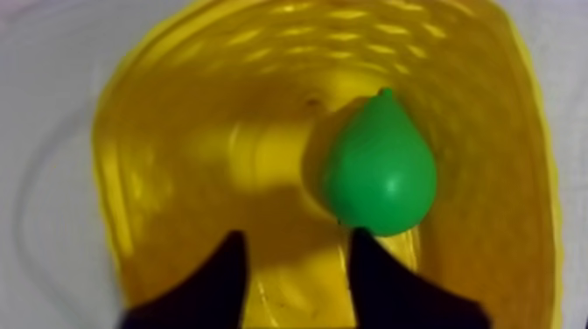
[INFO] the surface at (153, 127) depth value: 17.3 centimetres
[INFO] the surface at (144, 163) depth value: 16.9 centimetres
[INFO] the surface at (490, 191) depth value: 15.0 centimetres
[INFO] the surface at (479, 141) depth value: 15.1 centimetres
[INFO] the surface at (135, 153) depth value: 16.1 centimetres
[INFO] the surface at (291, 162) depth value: 23.1 centimetres
